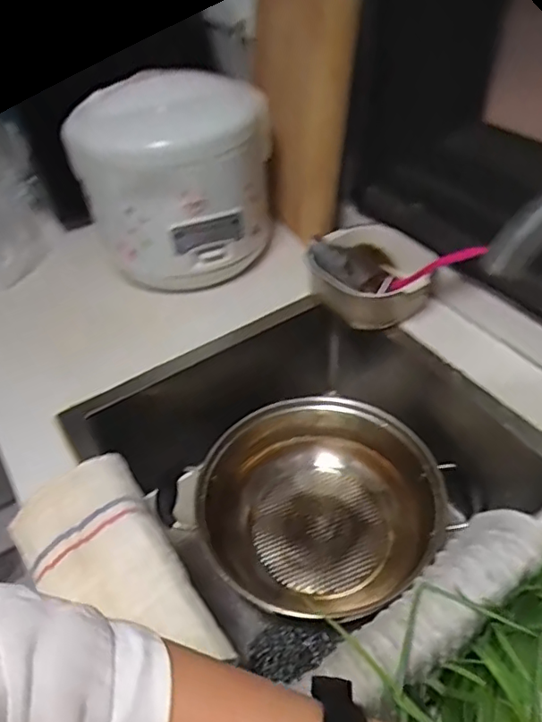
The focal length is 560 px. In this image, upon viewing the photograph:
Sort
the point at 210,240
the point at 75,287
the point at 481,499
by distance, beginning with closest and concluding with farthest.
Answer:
the point at 481,499, the point at 210,240, the point at 75,287

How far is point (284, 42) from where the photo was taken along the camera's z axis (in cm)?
74.5

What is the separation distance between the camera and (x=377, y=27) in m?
0.654

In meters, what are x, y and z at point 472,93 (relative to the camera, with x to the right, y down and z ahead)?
(0.253, -0.337, 0.699)

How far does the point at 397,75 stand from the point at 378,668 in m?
0.648

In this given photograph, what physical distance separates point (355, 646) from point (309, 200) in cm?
64.6

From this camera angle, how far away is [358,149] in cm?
74.5

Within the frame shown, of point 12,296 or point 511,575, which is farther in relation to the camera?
point 12,296

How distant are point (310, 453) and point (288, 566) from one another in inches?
6.02

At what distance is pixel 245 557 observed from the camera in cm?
73.9

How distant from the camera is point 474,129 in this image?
0.719 meters

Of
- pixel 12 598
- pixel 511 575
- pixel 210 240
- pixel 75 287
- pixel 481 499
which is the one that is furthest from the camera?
pixel 75 287

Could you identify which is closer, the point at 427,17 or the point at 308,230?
the point at 427,17

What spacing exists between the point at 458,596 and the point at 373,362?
451 mm

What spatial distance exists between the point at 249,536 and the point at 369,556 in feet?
0.521

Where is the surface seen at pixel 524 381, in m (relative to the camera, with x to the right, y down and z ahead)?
(0.298, 0.025, 0.654)

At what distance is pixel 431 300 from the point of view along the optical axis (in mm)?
736

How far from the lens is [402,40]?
2.182 ft

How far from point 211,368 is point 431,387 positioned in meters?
0.289

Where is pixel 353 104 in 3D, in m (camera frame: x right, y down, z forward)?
(0.104, -0.322, 0.696)

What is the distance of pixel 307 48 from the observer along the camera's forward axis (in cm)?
73.5

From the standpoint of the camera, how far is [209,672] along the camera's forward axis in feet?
0.891

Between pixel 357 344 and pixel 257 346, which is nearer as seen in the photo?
pixel 257 346
